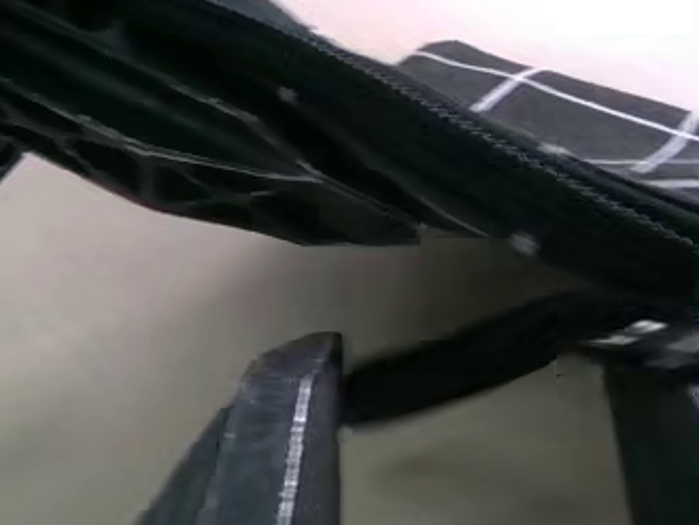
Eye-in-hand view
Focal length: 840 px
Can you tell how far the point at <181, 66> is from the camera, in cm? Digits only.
11.0
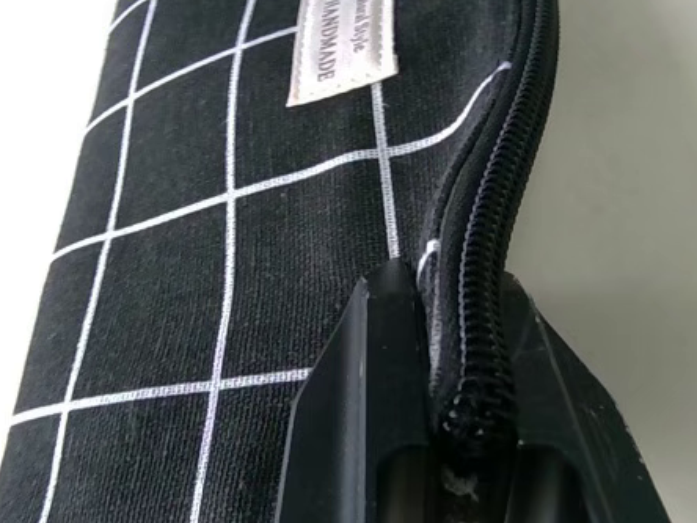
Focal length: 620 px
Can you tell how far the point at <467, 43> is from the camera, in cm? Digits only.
11.4
